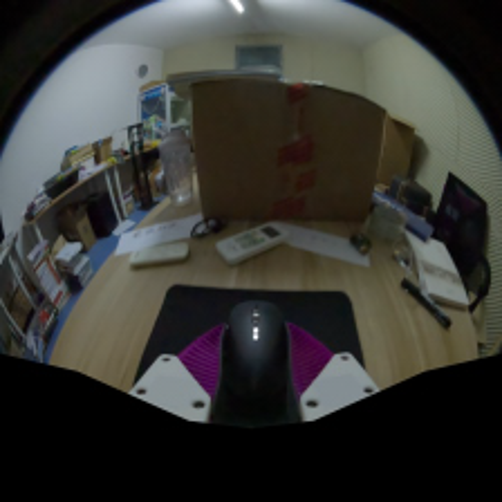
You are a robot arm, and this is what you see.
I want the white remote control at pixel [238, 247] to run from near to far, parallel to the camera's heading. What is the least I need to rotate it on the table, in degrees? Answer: 57
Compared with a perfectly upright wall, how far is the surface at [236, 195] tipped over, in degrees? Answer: 3
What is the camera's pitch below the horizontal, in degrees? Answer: 38
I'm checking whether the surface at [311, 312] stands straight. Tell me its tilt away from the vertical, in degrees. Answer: 88
